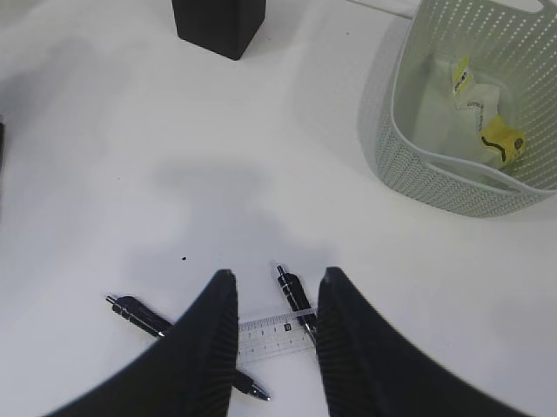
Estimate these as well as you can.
### If the image were mirrored left to right before planning, on which side, left or right, would the basket at (509,43) appear?
left

### Assuming grippers parked at each side edge of the image and the closer one picks things up, will the left gripper pick up the basket at (509,43)?
no

